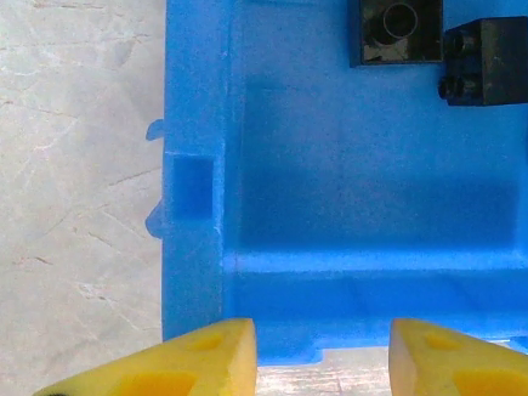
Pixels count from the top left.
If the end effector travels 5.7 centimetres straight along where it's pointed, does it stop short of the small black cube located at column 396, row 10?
yes
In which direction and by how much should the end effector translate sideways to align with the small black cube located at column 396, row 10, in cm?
It's 2.8 centimetres right.
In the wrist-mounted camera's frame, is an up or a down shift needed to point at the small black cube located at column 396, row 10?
In the picture, up.
